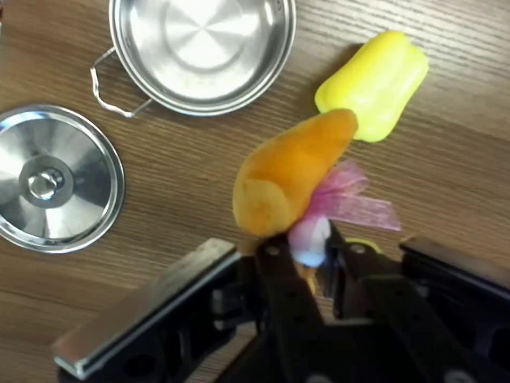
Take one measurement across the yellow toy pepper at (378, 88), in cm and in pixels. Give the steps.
Physical span ≈ 4.3 cm
Opposite edges: (349, 60), (402, 111)
Span in the image = √((402 - 349)² + (111 - 60)²) = 74 px
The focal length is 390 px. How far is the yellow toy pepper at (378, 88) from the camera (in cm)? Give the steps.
Distance = focal length · physical span / span in the image = 390 · 4.3 / 74 = 22.7 cm
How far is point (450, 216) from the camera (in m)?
0.290
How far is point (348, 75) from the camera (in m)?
0.225
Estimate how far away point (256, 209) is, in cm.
13.9
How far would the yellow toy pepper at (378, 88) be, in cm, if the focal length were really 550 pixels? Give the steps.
Distance = focal length · physical span / span in the image = 550 · 4.3 / 74 = 32.0 cm
